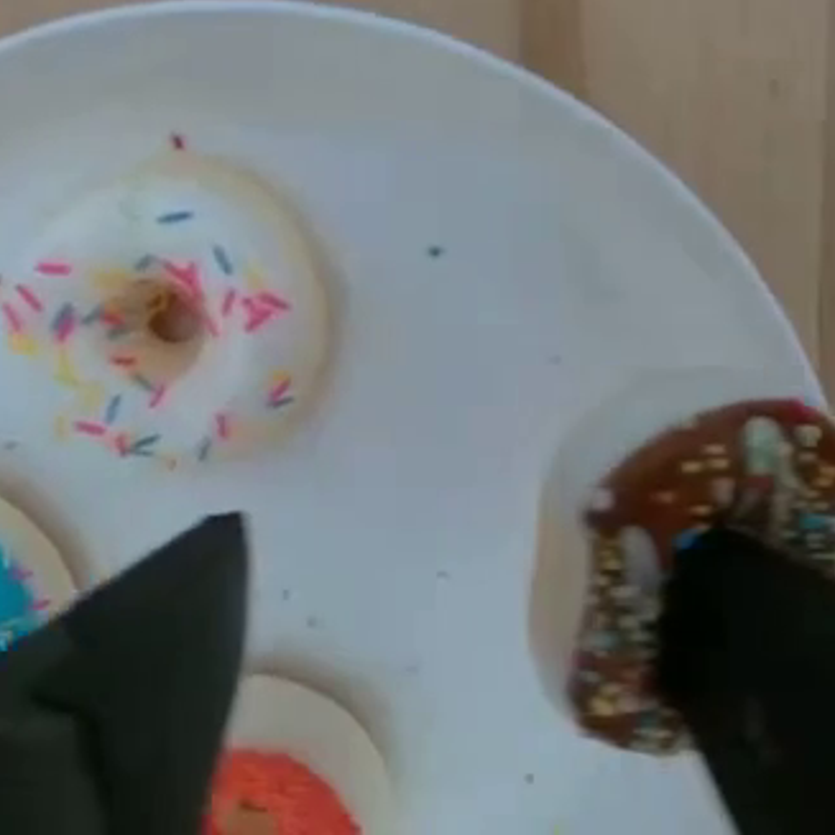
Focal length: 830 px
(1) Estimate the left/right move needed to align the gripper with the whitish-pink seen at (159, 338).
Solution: It comes to 4.2 cm left.
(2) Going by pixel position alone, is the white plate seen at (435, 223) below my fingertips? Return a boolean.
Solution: False.
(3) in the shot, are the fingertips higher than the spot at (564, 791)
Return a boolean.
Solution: True.
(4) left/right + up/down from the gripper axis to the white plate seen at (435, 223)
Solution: It's 0.1 cm right and 3.5 cm up.
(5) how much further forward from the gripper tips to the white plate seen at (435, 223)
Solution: Roughly 3.0 cm ahead of the tips.
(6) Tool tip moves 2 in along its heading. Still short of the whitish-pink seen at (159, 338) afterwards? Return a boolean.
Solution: False
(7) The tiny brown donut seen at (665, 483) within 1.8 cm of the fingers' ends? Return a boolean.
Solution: False
